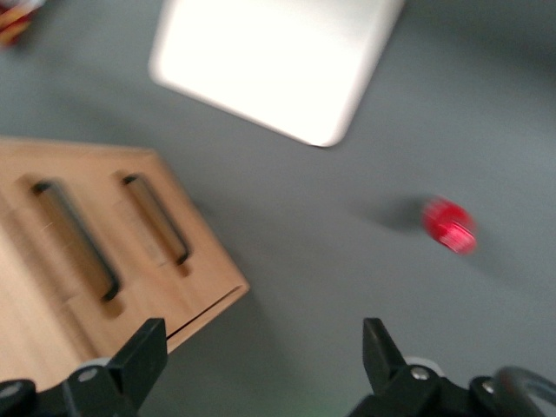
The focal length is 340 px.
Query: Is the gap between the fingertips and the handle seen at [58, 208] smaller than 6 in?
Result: no
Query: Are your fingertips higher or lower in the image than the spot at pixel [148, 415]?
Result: higher
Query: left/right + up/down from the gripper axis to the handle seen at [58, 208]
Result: left by 10.1 in; up by 0.9 in
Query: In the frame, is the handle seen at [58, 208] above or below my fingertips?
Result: above
